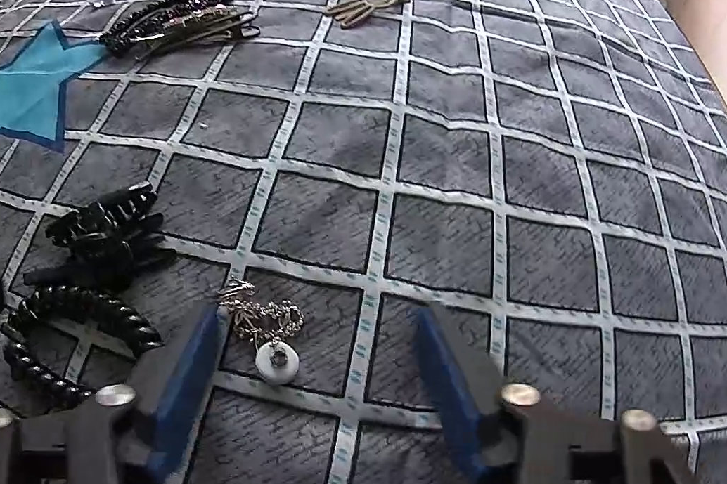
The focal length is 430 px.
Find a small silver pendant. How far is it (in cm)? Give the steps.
Location: (278, 362)
Opposite edges: (255, 363), (299, 363)
Span in the image = 299 − 255 = 44 px
Physical span ≈ 1.2 cm
Depth = focal length × physical span ÷ span in the image = 430 × 1.2 ÷ 44 = 11.7 cm
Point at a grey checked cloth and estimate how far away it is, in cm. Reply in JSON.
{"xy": [536, 166], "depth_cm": 16.0}
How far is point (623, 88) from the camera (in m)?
0.198
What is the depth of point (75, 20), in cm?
23.3
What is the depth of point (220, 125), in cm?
17.4
